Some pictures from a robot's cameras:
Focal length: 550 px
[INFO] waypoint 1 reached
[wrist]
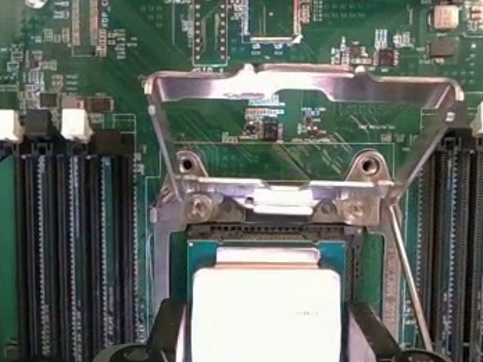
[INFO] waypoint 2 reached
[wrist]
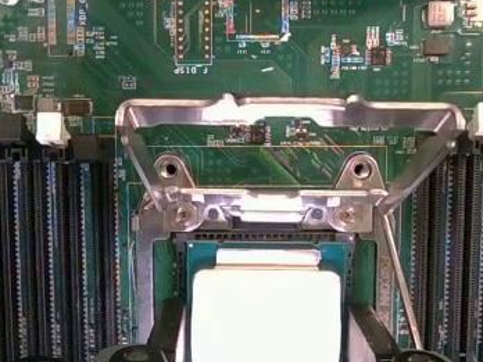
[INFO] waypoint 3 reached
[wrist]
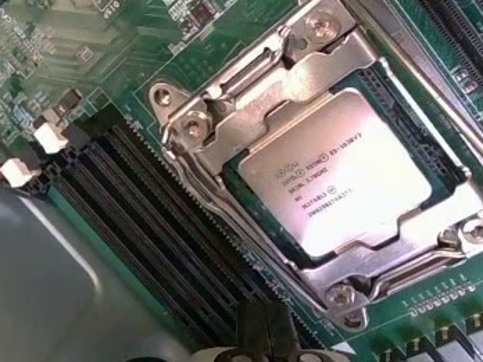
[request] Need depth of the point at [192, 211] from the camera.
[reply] 0.177 metres
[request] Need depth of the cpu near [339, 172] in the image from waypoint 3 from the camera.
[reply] 0.153 metres
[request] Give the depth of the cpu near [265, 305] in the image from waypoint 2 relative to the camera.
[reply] 0.155 metres
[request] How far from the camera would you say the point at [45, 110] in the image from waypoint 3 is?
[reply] 0.180 metres
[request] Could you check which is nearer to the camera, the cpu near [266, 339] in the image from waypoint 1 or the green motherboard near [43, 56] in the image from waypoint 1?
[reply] the cpu
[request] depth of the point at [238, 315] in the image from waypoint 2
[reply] 0.156 metres
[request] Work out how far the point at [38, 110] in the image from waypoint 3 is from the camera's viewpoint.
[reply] 0.180 metres
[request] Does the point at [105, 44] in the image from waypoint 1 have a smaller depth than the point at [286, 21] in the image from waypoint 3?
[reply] no
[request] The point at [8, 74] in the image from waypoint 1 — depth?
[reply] 0.169 metres
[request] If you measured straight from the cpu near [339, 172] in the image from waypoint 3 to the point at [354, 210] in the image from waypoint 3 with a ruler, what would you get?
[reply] 0.012 metres
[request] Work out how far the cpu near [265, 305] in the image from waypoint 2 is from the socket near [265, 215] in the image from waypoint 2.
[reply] 0.025 metres
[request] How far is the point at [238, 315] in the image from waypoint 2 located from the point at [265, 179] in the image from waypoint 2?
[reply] 0.040 metres
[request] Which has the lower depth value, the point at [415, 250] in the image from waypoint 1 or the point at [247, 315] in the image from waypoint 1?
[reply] the point at [247, 315] in the image from waypoint 1
